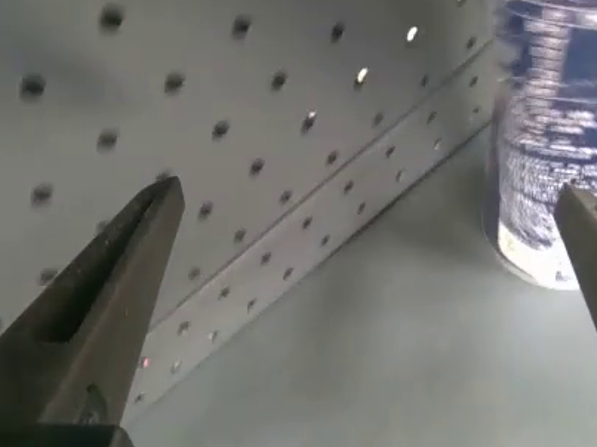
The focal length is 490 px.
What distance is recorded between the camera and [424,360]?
0.220 m

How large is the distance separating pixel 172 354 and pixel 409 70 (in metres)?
0.173

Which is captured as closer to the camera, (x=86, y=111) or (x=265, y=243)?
(x=86, y=111)

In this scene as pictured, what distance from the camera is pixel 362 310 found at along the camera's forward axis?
0.242 metres

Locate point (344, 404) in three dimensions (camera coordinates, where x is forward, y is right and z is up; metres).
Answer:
(0.226, 0.022, -0.086)

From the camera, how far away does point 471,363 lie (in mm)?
211

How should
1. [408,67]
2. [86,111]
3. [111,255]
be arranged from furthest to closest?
[408,67], [86,111], [111,255]

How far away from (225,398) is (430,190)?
6.01 inches

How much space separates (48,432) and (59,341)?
0.073ft

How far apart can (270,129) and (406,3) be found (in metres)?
0.067

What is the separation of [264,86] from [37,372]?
0.377 ft

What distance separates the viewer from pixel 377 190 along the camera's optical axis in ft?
0.798

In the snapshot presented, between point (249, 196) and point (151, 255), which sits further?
point (249, 196)

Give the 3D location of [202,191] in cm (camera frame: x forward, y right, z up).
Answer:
(18.0, -3.5, 1.2)

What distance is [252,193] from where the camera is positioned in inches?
7.72

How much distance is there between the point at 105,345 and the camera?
8.8 cm

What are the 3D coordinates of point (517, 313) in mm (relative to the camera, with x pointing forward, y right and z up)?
(211, 99, -40)

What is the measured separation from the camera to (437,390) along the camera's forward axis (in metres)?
0.212

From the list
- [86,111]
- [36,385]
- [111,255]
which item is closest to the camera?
[36,385]

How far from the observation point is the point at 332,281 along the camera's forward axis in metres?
0.255

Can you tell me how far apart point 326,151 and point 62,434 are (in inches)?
6.16

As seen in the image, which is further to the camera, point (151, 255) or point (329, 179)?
point (329, 179)

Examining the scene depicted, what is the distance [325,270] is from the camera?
259 millimetres
